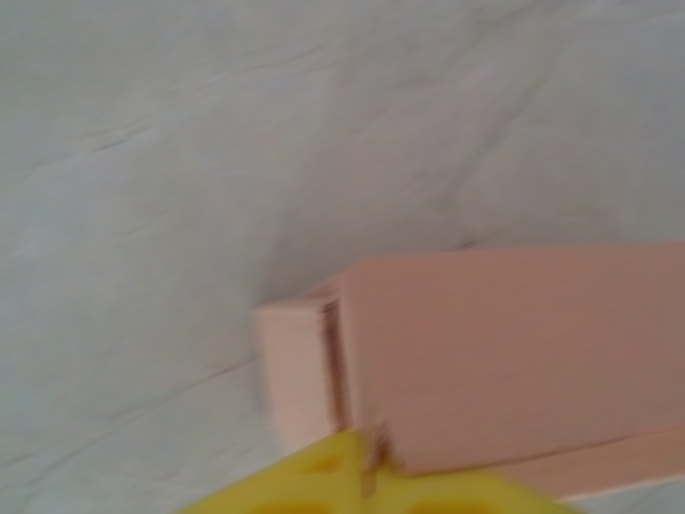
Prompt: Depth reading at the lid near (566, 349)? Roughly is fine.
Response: 9 cm

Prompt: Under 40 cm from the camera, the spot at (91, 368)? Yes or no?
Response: Yes

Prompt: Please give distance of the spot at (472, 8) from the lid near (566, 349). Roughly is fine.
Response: 16 cm

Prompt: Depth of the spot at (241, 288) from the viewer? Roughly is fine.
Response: 20 cm

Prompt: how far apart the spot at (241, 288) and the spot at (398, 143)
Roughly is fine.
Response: 7 cm

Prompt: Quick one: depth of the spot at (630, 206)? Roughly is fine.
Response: 23 cm

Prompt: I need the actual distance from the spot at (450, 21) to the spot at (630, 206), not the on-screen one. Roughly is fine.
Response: 10 cm

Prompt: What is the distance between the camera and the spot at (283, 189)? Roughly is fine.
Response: 20 cm

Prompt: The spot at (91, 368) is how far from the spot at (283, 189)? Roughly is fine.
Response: 8 cm

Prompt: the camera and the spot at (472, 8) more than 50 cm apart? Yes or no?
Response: No

